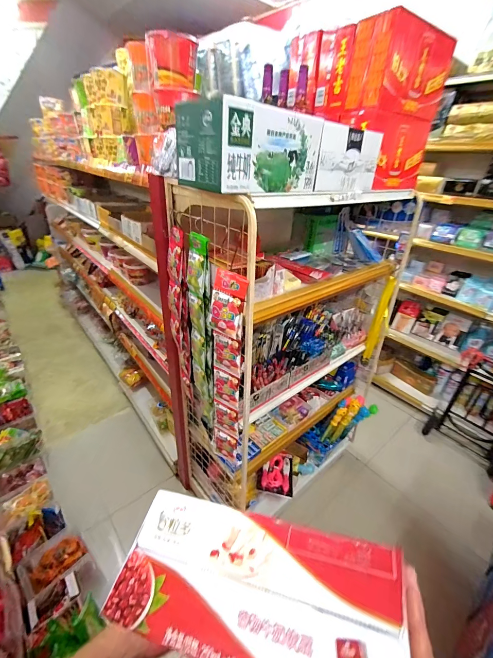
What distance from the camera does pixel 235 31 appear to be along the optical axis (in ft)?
6.750

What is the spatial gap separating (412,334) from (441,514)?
114.4cm

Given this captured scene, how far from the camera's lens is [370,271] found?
1136 millimetres

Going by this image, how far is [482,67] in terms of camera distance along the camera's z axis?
1353 millimetres

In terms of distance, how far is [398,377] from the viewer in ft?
6.840

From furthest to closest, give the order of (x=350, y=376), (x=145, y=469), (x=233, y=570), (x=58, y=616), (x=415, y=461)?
1. (x=145, y=469)
2. (x=415, y=461)
3. (x=350, y=376)
4. (x=58, y=616)
5. (x=233, y=570)

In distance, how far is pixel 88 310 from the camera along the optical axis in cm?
252.2

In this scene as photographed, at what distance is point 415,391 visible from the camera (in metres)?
1.995

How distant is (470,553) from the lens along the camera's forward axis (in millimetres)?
1240

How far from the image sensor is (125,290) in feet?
4.920

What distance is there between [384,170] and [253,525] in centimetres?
103.7

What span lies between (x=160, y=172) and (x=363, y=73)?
62.4 centimetres

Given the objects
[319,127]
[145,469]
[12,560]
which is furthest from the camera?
[145,469]

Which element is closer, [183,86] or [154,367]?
[183,86]

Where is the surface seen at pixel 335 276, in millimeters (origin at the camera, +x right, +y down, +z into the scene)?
(295, -174, 954)

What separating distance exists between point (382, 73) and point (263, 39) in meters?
1.735

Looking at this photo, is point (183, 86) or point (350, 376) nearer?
point (183, 86)

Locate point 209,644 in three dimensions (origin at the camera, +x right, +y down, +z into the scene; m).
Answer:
(-0.030, 0.253, 0.232)

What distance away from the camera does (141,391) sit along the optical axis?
73.08 inches

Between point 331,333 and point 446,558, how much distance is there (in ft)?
3.738

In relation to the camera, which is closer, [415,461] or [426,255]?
[415,461]

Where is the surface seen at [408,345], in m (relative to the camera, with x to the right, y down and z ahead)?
(1.200, 0.120, 2.134)

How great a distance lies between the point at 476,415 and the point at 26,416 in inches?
105.76
